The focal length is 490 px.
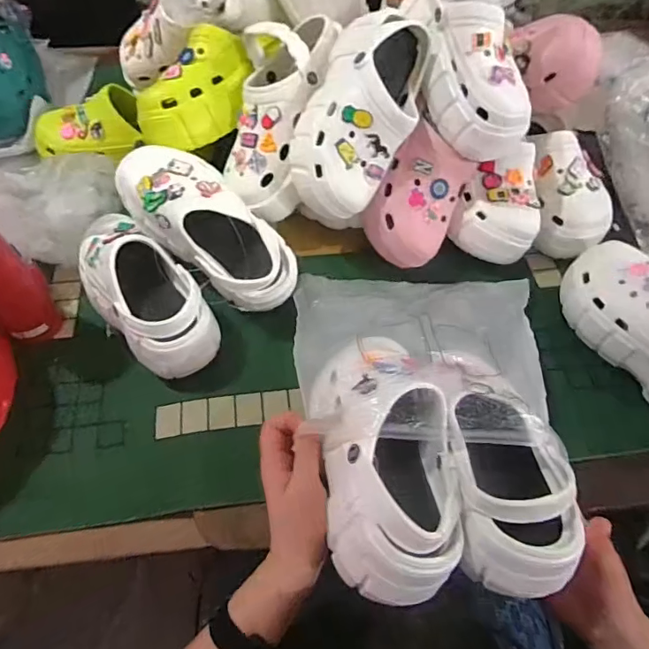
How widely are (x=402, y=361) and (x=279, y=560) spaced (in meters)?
0.207

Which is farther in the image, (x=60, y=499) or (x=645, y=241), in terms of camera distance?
(x=645, y=241)

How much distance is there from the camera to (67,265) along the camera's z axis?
2.279 feet

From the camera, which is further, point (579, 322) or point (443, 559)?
point (579, 322)

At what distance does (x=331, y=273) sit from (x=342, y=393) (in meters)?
0.279

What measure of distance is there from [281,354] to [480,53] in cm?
41.0

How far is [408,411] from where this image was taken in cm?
40.6

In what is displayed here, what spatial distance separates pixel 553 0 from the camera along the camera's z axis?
1801 millimetres

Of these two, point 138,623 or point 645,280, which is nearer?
point 645,280

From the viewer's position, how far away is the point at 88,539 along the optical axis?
509 mm

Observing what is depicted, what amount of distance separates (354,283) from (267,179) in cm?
17.6

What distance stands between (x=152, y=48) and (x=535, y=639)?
90.7 cm

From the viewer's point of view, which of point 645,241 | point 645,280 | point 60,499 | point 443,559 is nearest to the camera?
point 443,559

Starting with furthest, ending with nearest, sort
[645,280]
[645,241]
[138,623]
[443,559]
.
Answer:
[138,623] > [645,241] > [645,280] > [443,559]

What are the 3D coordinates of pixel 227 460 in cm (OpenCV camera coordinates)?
(-10.9, 15.2, 55.0)

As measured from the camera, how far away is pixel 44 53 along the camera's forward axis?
0.953 metres

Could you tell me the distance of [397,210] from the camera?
0.619 meters

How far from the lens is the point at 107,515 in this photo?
52.2 centimetres

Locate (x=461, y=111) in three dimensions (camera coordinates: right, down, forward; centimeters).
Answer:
(16.0, -24.9, 57.4)

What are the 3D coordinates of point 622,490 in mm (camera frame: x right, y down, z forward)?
(349, 194, 575)

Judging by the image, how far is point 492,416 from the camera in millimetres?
412

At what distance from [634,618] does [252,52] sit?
74.4cm

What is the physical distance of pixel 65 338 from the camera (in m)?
0.624
